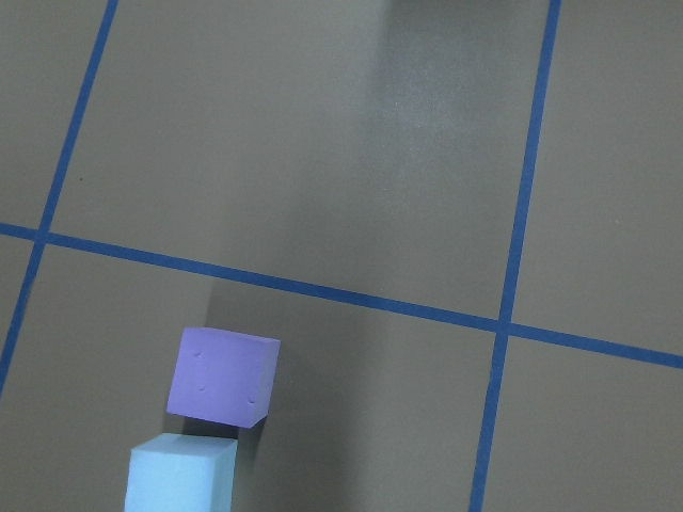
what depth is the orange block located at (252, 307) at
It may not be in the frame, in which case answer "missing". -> missing
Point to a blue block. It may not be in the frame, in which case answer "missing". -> (179, 474)
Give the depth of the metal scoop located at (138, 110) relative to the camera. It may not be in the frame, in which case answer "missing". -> missing
